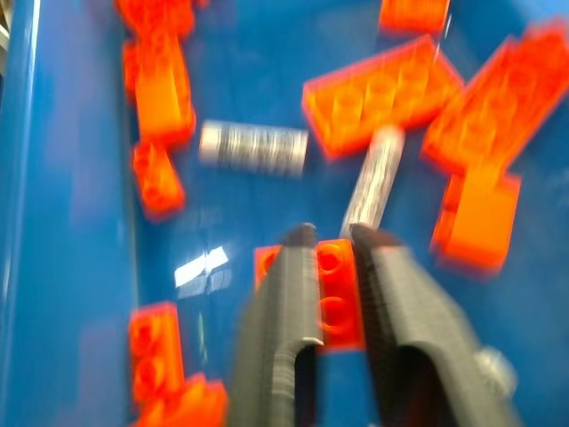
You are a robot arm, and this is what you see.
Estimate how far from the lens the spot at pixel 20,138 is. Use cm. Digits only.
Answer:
11.9
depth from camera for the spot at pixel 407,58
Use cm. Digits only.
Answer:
16.9
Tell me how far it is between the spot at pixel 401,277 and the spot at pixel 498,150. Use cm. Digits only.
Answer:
10.5
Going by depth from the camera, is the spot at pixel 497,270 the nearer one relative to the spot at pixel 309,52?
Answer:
Yes
